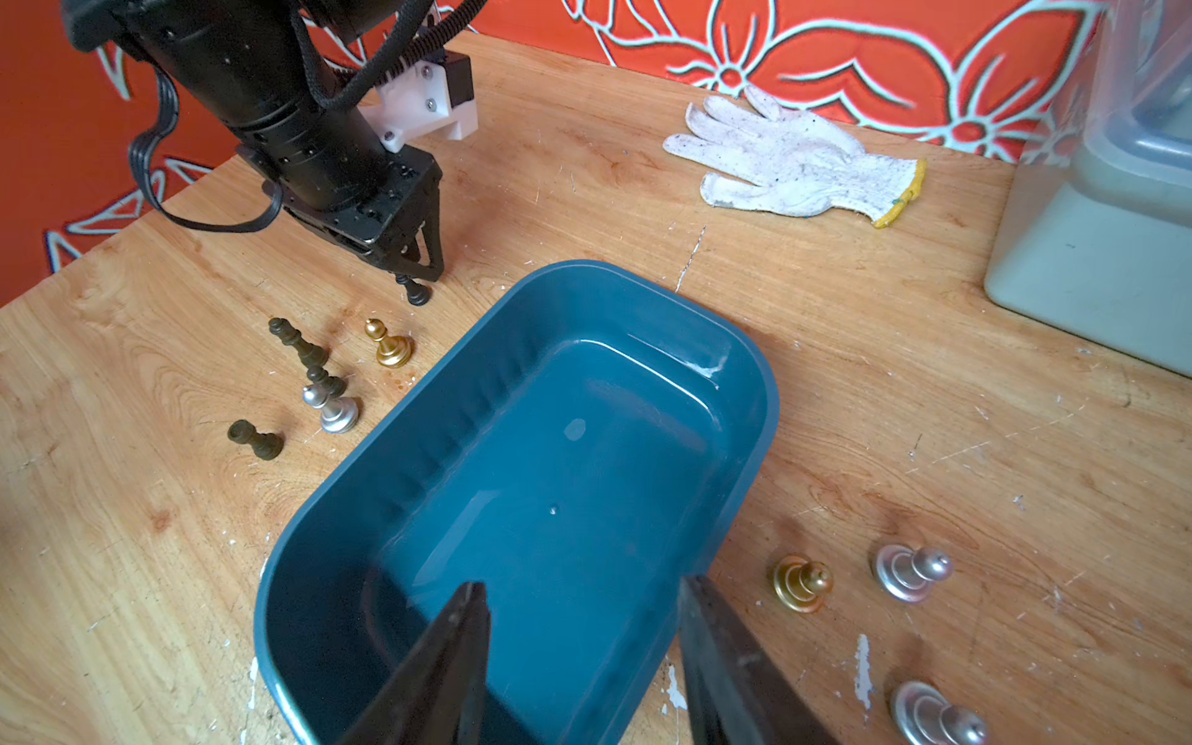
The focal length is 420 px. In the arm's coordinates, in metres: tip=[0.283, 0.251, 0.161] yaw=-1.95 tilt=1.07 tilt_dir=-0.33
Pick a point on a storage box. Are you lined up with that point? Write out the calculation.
Storage box: pixel (761, 419)
Where the gripper would land, going straight down: (613, 640)
Offset right in the picture ≈ 0.078 m
Offset up in the picture ≈ 0.083 m
Picture right, in the arm's axes = (cos(yaw), sin(yaw)) = (cos(-1.95), sin(-1.95)) = (-0.370, -0.929)
Picture up, in the arm's axes = (-sin(yaw), cos(yaw)) = (0.929, -0.370)
Move = offset right * picture right + offset up * picture up = 0.078 * (-0.370, -0.929) + 0.083 * (0.929, -0.370) = (0.048, -0.103) m
New position = tip + move = (0.283, 0.251) + (0.048, -0.103) = (0.331, 0.148) m
Length of the move = sqrt(0.048^2 + (-0.103)^2) = 0.114 m
Lined up (within 0.02 m)? 0.114 >= 0.02, so no
